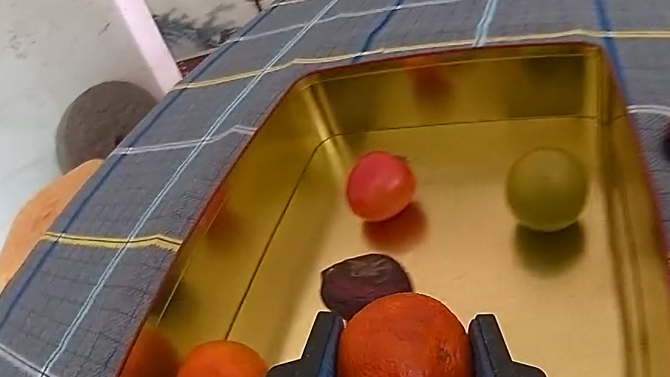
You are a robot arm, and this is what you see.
How wide do my fingers need to spread to hold the green round fruit located at (x=544, y=182)? Reply in plain English.
=> The true width of the green round fruit located at (x=544, y=182) is 34 millimeters.
What would you say the width of the red fruit located at (x=381, y=186) is? Reply in plain English.
=> To fit around the red fruit located at (x=381, y=186), the fingers should spread 33 millimeters.
How distant is the red fruit located at (x=381, y=186) from the small orange fruit located at (x=221, y=373)? Reply in plain English.
=> The vector from the small orange fruit located at (x=221, y=373) to the red fruit located at (x=381, y=186) has a length of 109 millimeters.
